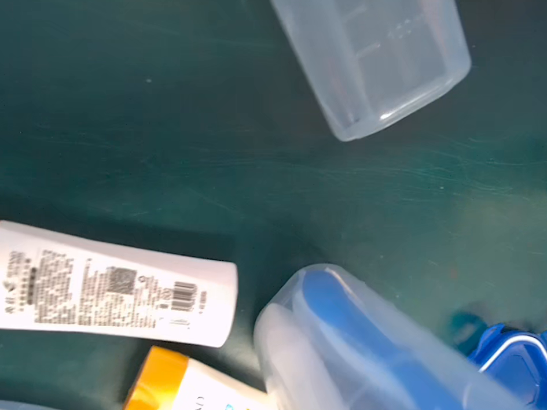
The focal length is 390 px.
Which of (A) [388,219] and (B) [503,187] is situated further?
(B) [503,187]

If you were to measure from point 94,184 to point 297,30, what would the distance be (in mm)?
112

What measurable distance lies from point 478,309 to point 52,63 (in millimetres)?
272

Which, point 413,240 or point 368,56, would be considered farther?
point 413,240

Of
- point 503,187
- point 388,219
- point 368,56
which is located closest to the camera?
point 368,56

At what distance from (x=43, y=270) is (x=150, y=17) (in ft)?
0.384

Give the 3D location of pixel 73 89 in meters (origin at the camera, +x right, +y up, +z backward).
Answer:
(-0.089, 0.047, -0.188)

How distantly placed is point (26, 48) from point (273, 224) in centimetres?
13.2

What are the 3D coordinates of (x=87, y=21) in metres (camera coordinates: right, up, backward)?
(-0.082, 0.075, -0.190)

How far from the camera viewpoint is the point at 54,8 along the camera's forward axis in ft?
0.612

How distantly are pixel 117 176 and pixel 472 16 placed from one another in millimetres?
223

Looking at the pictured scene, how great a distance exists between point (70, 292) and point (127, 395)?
2.50 inches

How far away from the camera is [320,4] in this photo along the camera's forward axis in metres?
0.156

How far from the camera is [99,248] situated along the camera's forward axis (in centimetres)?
17.0

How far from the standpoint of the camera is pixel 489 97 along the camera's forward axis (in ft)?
0.804

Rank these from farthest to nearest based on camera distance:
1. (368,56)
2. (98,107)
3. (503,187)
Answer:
(503,187)
(98,107)
(368,56)

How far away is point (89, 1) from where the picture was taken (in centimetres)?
19.0

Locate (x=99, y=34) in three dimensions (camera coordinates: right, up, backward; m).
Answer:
(-0.078, 0.070, -0.191)

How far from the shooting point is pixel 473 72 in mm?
242

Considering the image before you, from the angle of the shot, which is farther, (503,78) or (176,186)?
(503,78)

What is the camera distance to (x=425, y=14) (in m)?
0.159

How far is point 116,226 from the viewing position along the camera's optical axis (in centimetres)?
19.2

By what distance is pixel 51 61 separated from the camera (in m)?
0.186
